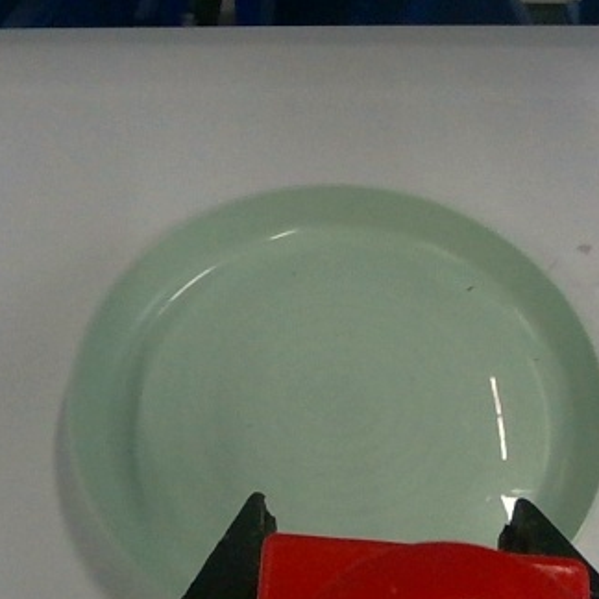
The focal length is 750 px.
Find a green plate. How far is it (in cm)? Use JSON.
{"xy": [350, 354], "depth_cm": 28.1}
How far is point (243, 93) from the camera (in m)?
0.379
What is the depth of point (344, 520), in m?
0.243
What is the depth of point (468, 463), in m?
0.257
